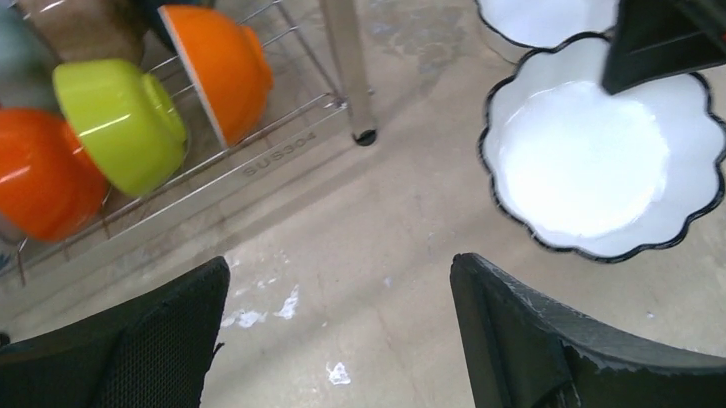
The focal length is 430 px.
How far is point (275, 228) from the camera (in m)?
0.39
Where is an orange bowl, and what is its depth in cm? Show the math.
Location: (217, 45)
Opposite edges: (199, 7), (255, 125)
Size in the image = √((255 - 199)² + (125 - 7)²) = 131 px
Real size ≈ 9.4 cm
Depth = focal length × real size / size in the image = 430 × 9.4 / 131 = 30.9 cm
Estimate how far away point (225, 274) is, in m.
0.14
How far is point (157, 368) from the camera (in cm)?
9.4
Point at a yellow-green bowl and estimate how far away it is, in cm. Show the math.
Location: (117, 106)
Opposite edges: (89, 61), (163, 182)
Size in the image = √((163 - 89)² + (182 - 61)²) = 142 px
Real size ≈ 9.9 cm
Depth = focal length × real size / size in the image = 430 × 9.9 / 142 = 30.0 cm
